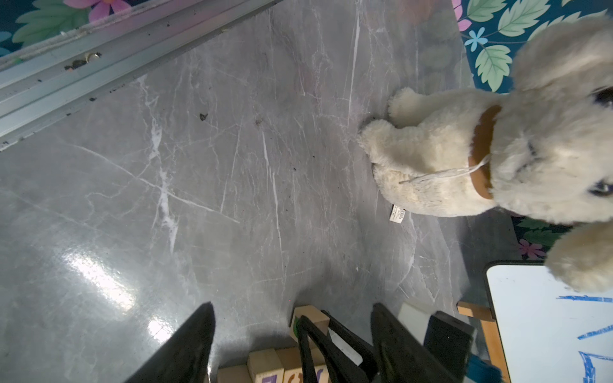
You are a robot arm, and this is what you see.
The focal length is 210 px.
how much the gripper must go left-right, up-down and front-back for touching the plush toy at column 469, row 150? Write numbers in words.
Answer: Right: six inches / up: one inch / forward: five inches
